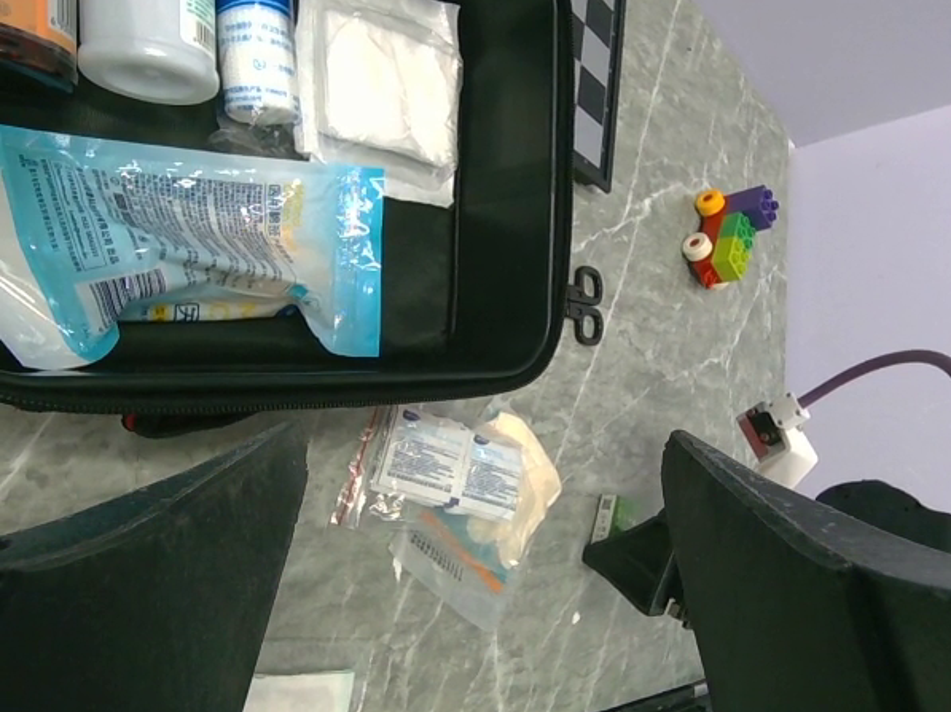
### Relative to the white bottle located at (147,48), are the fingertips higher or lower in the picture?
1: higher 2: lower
2

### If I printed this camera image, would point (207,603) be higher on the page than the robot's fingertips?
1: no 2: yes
1

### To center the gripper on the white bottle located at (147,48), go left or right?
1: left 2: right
1

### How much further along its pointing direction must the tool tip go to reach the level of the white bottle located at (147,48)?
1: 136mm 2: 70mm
1

